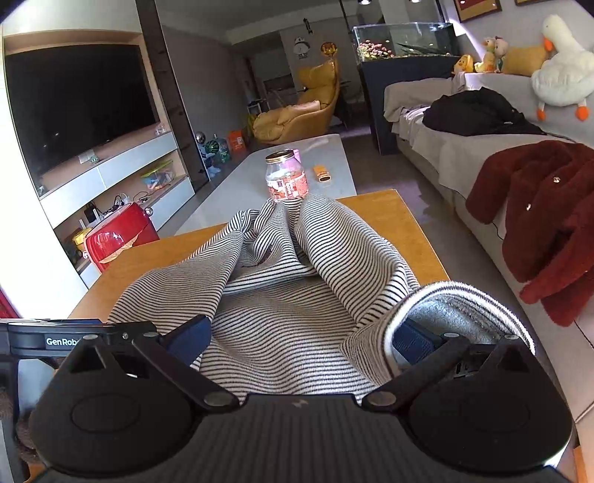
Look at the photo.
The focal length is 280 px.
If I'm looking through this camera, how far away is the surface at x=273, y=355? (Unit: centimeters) 21.2 centimetres
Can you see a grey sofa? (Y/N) Y
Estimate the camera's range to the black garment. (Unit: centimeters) 93.0 centimetres
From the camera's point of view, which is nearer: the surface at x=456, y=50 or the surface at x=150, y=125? the surface at x=456, y=50
